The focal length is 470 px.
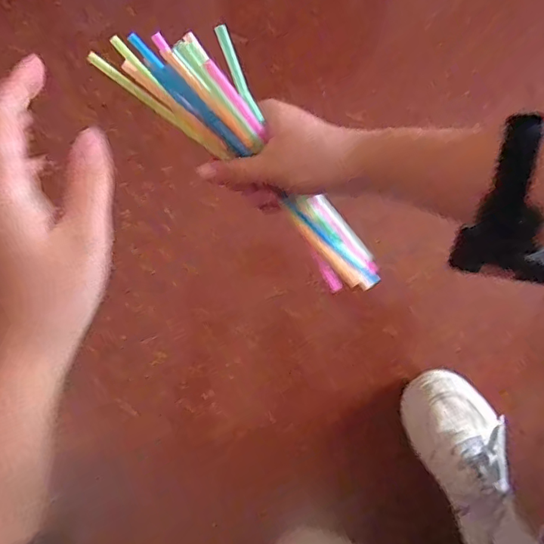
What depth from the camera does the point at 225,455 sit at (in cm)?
59.6

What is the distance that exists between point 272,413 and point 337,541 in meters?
0.165

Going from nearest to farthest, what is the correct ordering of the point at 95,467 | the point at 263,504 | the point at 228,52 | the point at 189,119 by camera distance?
1. the point at 228,52
2. the point at 189,119
3. the point at 95,467
4. the point at 263,504

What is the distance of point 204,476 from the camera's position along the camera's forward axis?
579 millimetres

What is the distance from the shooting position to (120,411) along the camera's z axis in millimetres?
568

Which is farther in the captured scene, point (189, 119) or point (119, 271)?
point (119, 271)

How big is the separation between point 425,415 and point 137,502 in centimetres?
34.7

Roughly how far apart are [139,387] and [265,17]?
0.626 meters

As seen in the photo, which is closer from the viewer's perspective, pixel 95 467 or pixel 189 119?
pixel 189 119

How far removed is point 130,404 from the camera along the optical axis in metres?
0.576

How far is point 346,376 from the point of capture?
0.629 meters

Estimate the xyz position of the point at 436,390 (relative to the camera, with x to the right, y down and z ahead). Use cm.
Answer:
(19.5, 14.0, 56.1)

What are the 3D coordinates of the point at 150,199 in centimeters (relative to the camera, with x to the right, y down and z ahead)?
(-16.2, -9.6, 62.8)

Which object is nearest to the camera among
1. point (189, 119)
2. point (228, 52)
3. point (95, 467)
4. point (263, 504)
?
point (228, 52)

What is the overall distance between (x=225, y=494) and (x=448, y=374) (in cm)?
31.1

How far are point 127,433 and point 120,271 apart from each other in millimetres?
199

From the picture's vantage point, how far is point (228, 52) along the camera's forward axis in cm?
30.0

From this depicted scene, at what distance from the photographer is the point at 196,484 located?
0.572 m

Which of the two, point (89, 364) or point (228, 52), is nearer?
point (228, 52)

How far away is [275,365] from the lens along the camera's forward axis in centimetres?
63.4

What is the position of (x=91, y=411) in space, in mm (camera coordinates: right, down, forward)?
(-210, 163, 551)

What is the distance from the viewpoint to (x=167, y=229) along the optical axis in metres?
0.630

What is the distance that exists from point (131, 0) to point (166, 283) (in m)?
0.442
